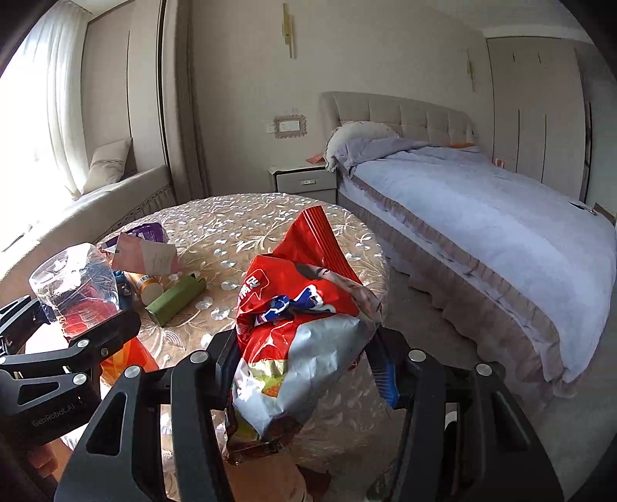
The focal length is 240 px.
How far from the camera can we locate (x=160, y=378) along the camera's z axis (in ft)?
0.208

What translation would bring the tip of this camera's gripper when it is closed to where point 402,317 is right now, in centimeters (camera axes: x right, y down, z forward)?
(39.8, 23.5, 80.0)

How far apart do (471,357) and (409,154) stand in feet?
4.504

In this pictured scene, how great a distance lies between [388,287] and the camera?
29.7 centimetres

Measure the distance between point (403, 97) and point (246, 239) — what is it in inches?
91.58

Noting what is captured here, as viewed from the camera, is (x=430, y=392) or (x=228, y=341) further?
(x=228, y=341)

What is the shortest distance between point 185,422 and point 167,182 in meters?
1.635

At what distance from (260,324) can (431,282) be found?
1.029 meters

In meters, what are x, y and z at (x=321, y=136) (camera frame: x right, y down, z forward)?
(0.111, -1.016, 1.898)

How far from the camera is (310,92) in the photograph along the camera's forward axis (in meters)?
1.687

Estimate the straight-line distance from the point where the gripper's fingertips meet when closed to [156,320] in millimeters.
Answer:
211

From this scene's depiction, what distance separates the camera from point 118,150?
44.05 inches

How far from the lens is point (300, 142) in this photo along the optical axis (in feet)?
6.183

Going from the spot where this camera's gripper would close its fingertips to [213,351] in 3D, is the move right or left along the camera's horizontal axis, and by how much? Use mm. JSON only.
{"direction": "left", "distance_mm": 36}

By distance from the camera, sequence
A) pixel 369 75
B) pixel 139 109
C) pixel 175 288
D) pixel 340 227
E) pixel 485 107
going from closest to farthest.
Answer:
pixel 175 288 → pixel 340 227 → pixel 139 109 → pixel 369 75 → pixel 485 107

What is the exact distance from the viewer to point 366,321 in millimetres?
74

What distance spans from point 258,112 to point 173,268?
1795 millimetres

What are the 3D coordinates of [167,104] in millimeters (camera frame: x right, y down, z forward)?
(-895, -947, 1096)

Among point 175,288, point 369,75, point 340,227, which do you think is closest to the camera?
point 175,288

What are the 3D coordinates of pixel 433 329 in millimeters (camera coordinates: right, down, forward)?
(509, 310, 834)

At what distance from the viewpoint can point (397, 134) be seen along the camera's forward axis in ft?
5.883

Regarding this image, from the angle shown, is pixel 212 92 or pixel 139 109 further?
pixel 212 92

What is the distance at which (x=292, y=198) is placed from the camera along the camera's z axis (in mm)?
642

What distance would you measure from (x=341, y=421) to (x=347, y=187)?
1.568m

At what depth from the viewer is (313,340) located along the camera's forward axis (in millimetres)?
65

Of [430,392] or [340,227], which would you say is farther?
[340,227]

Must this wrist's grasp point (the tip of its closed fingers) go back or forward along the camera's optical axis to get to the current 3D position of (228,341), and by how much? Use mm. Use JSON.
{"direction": "back", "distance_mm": 46}
